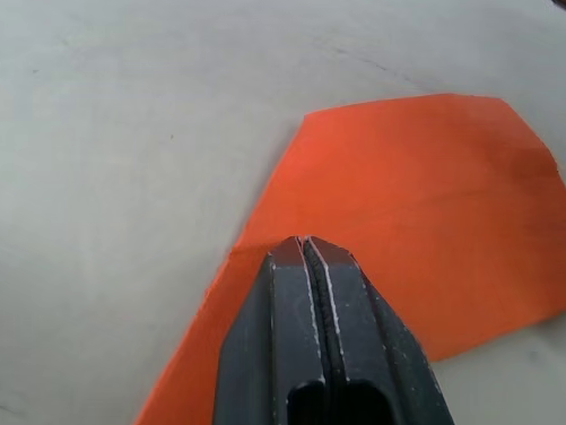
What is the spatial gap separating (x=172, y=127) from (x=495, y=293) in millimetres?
97

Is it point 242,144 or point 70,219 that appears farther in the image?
point 242,144

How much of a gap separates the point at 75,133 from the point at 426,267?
0.098 metres

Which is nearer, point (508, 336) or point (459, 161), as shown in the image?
point (508, 336)

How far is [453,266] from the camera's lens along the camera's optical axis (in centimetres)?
11.1

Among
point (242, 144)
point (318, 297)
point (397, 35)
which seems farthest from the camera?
point (397, 35)

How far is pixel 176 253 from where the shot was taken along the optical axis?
10.3 cm

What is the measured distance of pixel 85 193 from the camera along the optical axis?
0.353ft

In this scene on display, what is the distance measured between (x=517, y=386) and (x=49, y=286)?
0.105 m

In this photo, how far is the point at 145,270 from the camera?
0.098 metres

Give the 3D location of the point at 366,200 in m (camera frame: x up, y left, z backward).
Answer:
(0.003, -0.022, -0.118)

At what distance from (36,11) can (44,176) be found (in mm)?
74

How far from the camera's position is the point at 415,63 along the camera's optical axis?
0.582 feet

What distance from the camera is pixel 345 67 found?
6.56 inches

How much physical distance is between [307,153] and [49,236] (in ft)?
0.225

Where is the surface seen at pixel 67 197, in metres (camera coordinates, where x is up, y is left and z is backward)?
(0.004, 0.052, -0.106)

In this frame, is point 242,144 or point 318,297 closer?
point 318,297

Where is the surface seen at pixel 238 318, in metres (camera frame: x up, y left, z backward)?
(-0.017, 0.007, -0.071)

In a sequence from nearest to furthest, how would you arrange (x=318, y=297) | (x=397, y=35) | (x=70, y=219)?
(x=318, y=297), (x=70, y=219), (x=397, y=35)

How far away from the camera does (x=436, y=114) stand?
0.471 ft

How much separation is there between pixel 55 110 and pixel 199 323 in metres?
0.076

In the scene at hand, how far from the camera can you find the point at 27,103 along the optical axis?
0.121 meters

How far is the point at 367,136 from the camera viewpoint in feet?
0.432
